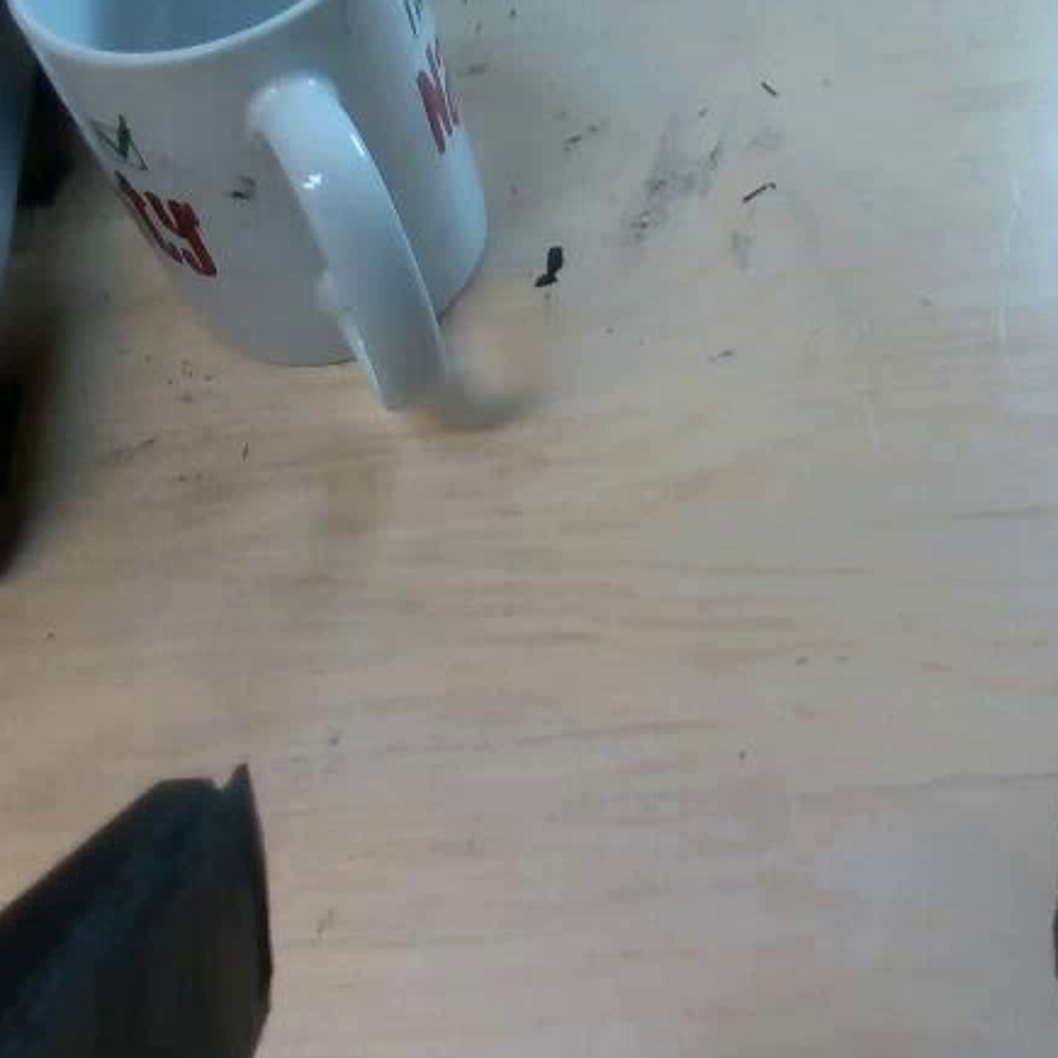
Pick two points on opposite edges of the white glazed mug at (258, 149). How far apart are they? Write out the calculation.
True size ≈ 7.6 cm
Edges: (117, 192), (450, 92)
Apparent size = √((450 - 117)² + (192 - 92)²) = 348 px
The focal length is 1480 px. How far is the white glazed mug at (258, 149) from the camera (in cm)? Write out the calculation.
Depth = focal length × true size / apparent size = 1480 × 7.6 / 348 = 32.3 cm
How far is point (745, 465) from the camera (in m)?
0.332
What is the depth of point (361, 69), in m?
0.304
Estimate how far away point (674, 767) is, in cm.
29.5
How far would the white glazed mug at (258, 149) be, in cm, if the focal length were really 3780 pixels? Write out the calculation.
Depth = focal length × true size / apparent size = 3780 × 7.6 / 348 = 82.6 cm
